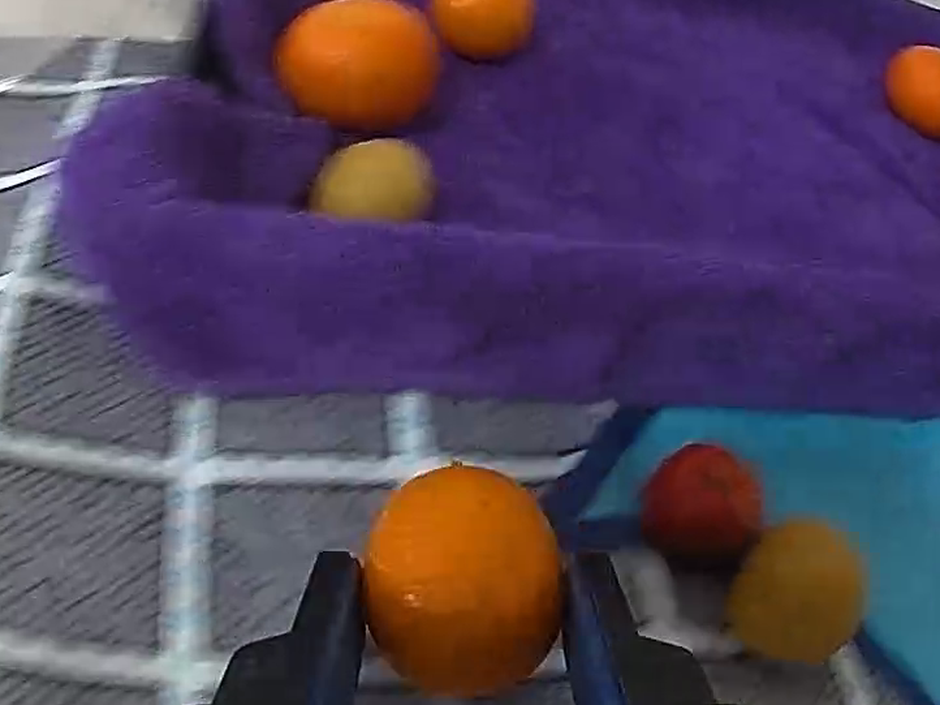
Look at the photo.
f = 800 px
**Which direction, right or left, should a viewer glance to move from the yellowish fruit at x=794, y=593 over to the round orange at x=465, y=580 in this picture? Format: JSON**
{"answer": "left"}

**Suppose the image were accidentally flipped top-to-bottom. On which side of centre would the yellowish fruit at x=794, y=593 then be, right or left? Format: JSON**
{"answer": "right"}

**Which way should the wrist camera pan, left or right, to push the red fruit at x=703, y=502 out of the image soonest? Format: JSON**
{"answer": "left"}

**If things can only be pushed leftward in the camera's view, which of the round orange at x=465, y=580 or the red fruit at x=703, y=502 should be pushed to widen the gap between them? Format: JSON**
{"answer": "the round orange"}

